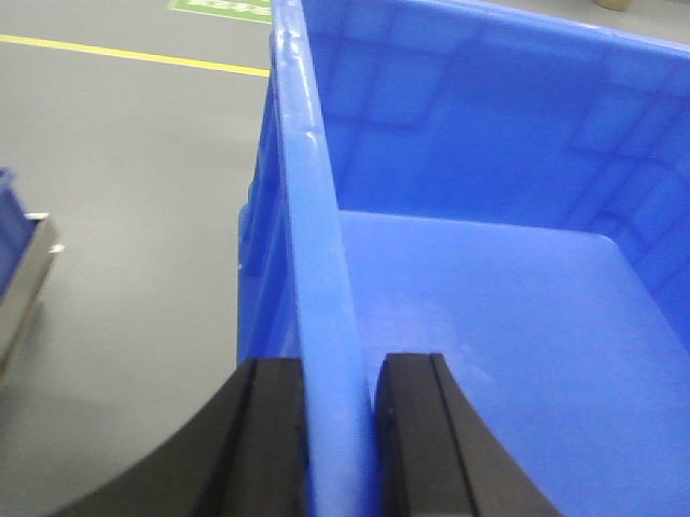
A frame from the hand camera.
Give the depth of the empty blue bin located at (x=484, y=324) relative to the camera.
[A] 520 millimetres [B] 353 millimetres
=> B
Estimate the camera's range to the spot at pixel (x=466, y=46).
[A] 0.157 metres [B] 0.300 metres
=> B
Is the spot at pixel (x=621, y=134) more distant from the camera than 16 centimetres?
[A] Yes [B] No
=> A
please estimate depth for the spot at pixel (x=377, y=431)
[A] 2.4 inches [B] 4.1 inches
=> B
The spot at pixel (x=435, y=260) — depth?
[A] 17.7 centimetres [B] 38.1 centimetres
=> B
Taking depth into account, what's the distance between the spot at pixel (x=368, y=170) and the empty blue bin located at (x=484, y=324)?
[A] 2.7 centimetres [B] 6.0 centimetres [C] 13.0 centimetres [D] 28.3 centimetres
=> C
